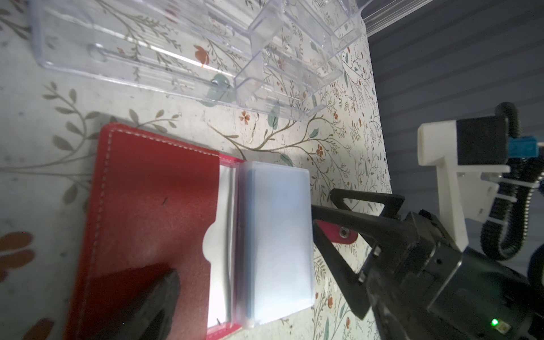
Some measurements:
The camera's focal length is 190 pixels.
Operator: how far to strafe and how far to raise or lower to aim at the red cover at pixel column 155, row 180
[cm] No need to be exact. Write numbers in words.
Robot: Six centimetres left and four centimetres up.
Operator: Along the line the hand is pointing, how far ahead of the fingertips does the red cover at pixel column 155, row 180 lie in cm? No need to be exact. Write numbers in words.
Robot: Two centimetres.
